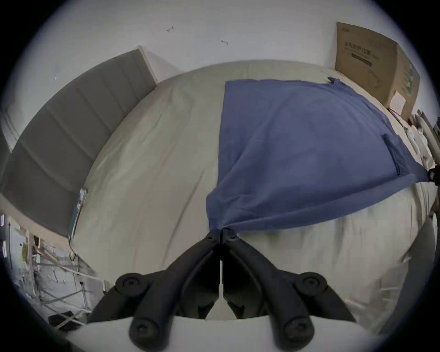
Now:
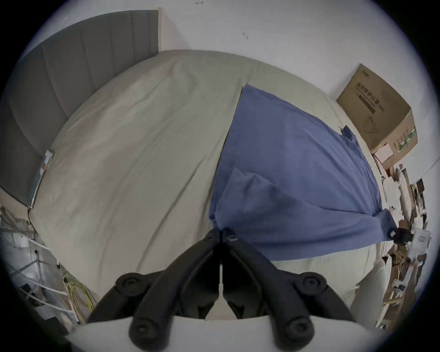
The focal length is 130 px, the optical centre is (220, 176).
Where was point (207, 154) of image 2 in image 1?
[213, 155]
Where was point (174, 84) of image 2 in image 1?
[175, 108]
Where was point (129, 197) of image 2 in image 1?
[155, 206]
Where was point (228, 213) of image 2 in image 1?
[237, 199]
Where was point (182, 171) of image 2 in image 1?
[194, 175]
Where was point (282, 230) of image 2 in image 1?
[296, 205]
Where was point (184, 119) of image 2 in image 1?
[189, 133]
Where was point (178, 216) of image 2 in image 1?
[195, 212]
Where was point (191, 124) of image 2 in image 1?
[195, 136]
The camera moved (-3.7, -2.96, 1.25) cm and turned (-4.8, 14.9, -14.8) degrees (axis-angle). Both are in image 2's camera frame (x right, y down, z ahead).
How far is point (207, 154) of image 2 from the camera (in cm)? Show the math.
Same point in image 1: (213, 155)
Lens distortion: small
With the camera's turn undone = (213, 155) rotated by (4.8, -14.9, 14.8) degrees = (185, 137)
Shift in x = 185 − 207 = -22 px
Pixels from centre = 185 − 220 = -35 px
Depth = (focal length × move right − pixels from centre × move ahead) ÷ shift = (130 × (-3.7) − (-35) × 1.25) ÷ (-22) = (-481 − (-43.75)) ÷ (-22) = -437.25 ÷ (-22) = 19.9 cm
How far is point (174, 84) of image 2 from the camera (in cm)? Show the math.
Same point in image 1: (175, 108)
Lens distortion: too large to triangulate
Depth ≈ 29.5 cm
